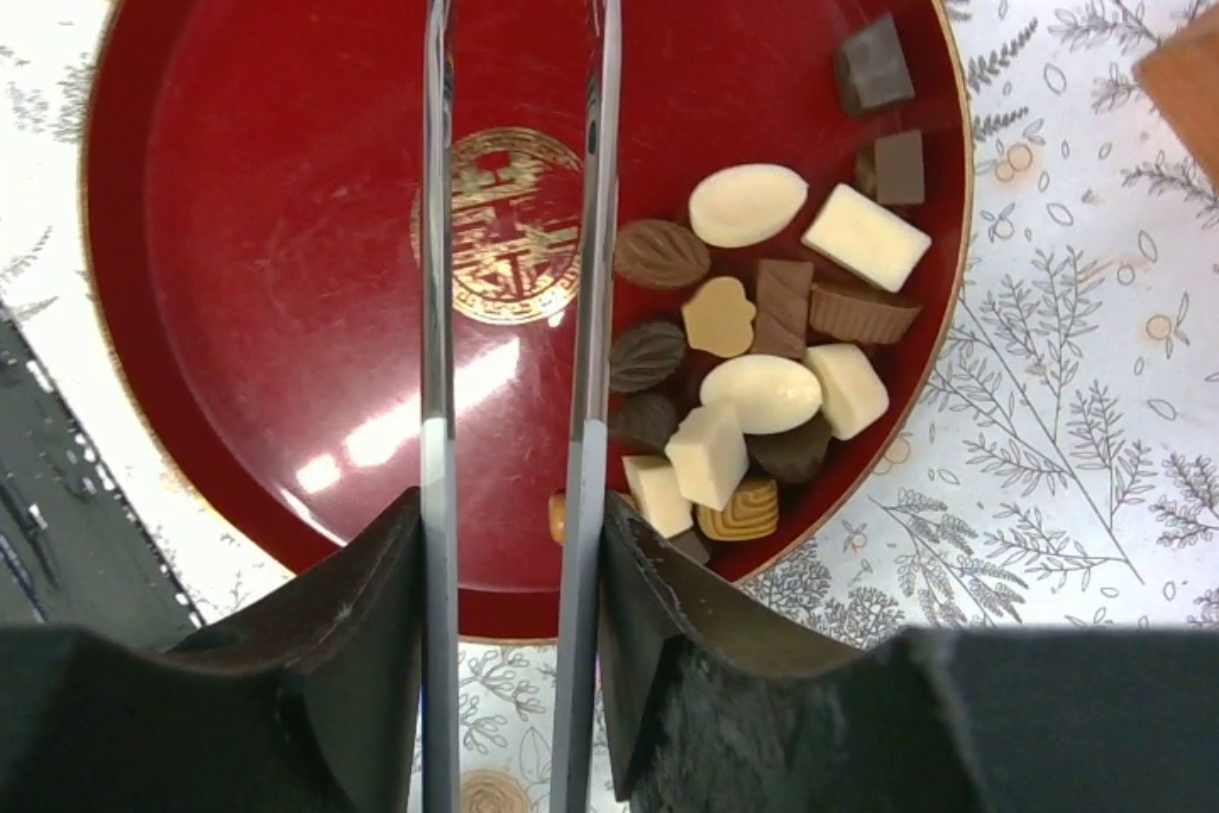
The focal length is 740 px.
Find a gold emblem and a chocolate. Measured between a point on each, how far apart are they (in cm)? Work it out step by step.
Gold emblem: pixel (517, 185), depth ~ 26.5 cm
Chocolate: pixel (661, 254), depth ~ 25.0 cm
Difference in the image plane ~ 5.7 cm
Depth difference = 26.5 - 25.0 = 1.5 cm
Total distance = sqrt(difference in the image plane**2 + depth difference**2) = sqrt(5.7**2 + 1.5**2) = 5.9 cm
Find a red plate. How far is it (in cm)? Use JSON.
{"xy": [253, 144], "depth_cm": 27.3}
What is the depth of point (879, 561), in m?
0.28
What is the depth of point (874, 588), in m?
0.28
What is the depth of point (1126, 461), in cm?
26.5
